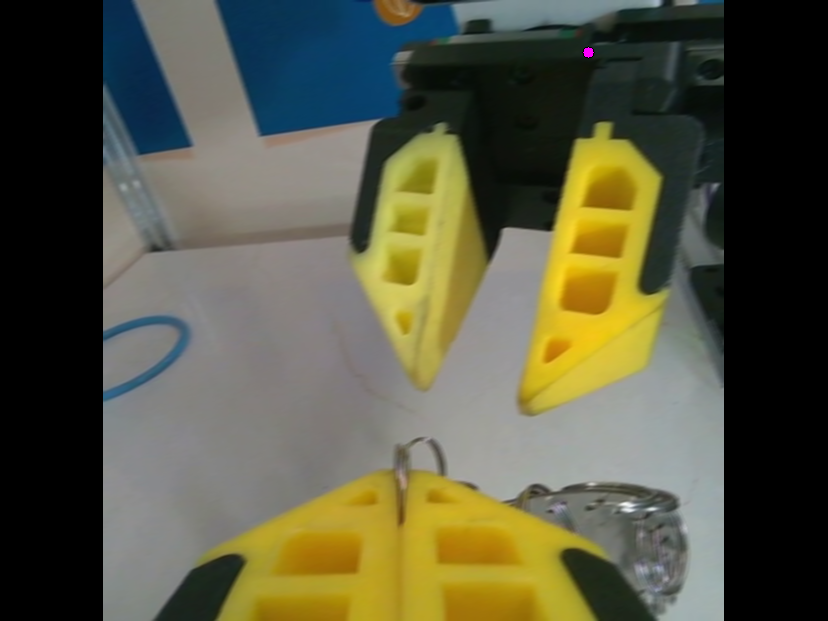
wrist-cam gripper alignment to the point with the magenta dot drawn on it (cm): 4.5 right and 7.5 up
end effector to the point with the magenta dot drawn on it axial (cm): 7.0
